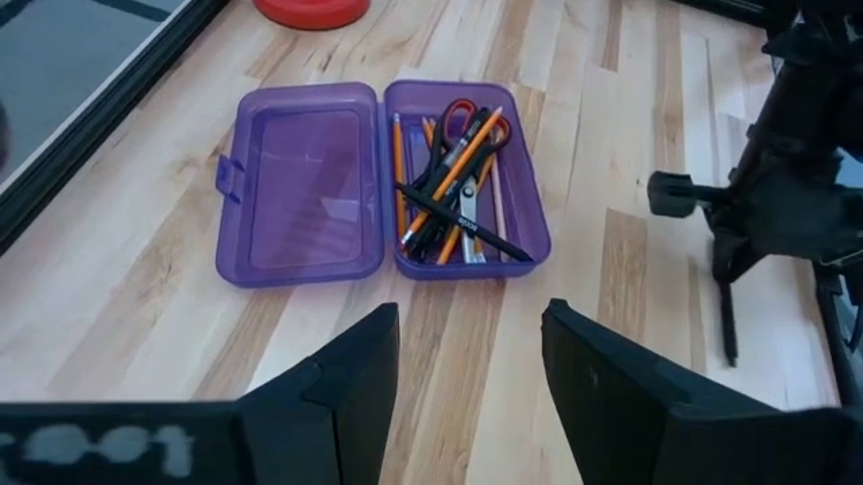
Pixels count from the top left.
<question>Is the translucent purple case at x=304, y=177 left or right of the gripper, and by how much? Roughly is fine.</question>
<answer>It comes to 14 centimetres left.</answer>
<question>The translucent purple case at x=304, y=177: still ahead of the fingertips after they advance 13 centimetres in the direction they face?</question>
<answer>yes</answer>
